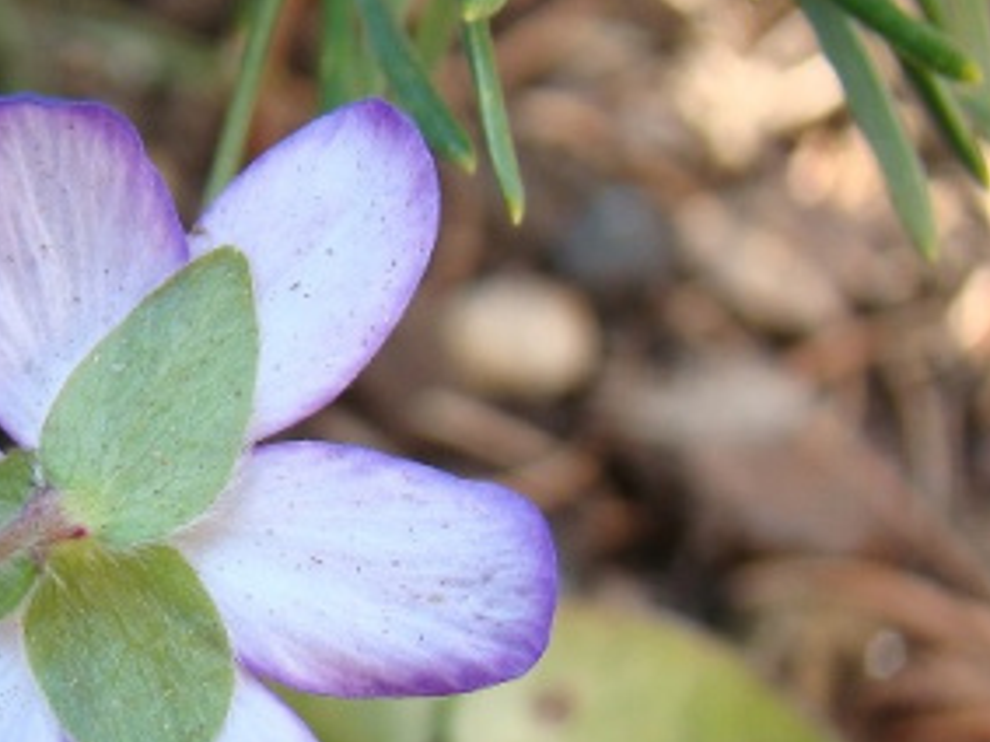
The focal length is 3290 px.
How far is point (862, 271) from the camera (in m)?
0.17
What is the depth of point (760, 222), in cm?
17.5
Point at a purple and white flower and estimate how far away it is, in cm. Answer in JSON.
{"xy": [250, 547], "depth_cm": 9.9}
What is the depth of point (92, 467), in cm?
9.8
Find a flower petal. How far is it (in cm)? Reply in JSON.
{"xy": [376, 572], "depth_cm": 9.7}
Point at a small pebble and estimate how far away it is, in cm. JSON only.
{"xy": [519, 337], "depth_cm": 17.0}
